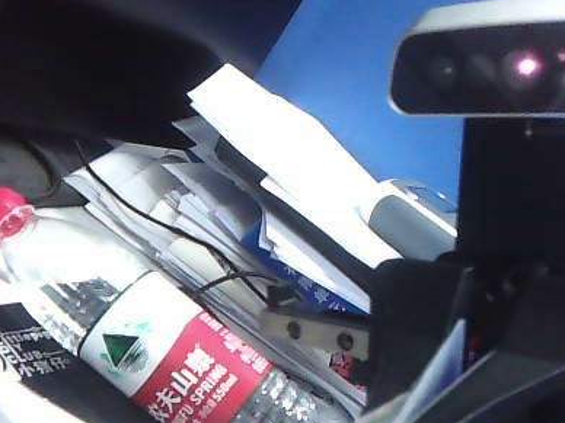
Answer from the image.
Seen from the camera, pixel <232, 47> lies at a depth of 25 in.
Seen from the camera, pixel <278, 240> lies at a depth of 19 in.
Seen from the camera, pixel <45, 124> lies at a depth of 21 in.
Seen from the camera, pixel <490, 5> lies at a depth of 7 in.
